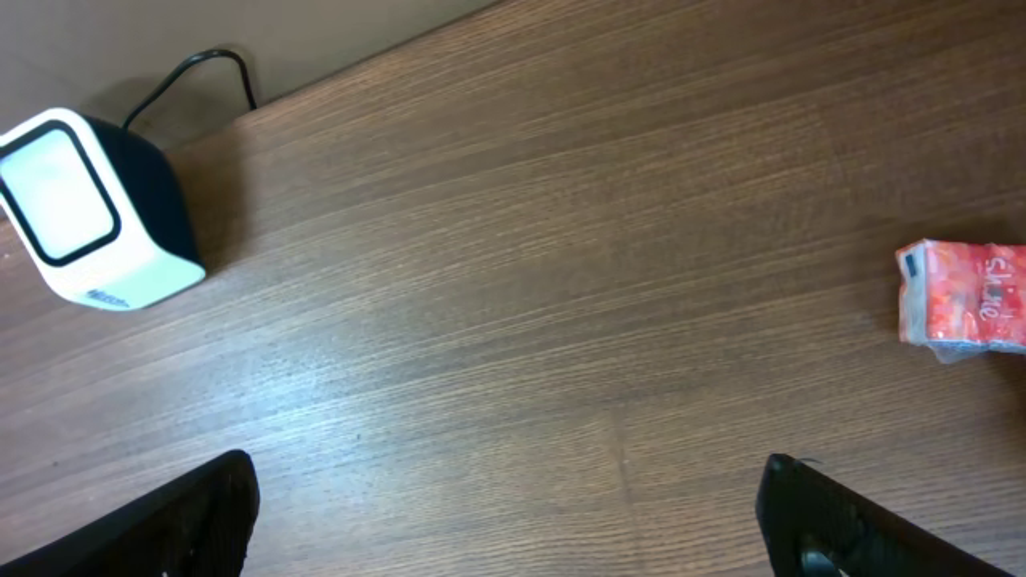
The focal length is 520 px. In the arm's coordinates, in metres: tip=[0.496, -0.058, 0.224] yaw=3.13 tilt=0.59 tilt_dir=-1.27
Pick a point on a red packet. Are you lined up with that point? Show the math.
Red packet: at (964, 319)
Spot straight below the gripper: (585, 393)
Error right in the picture ≈ 0.188 m
Error up in the picture ≈ 0.041 m
Picture right, in the arm's axes = (cos(yaw), sin(yaw)) = (cos(3.13), sin(3.13)) = (-1.000, 0.012)
Picture up, in the arm's axes = (-sin(yaw), cos(yaw)) = (-0.012, -1.000)
Move = error right × picture right + error up × picture up = 0.188 × (-1.000, 0.012) + 0.041 × (-0.012, -1.000) = (-0.188, -0.039) m
Goal = tip + move = (0.496, -0.058) + (-0.188, -0.039) = (0.308, -0.097) m
Length of the move = √((-0.188)² + (-0.039)²) = 0.192 m
Lined up (within 0.02 m)? 0.192 ≥ 0.02, so no
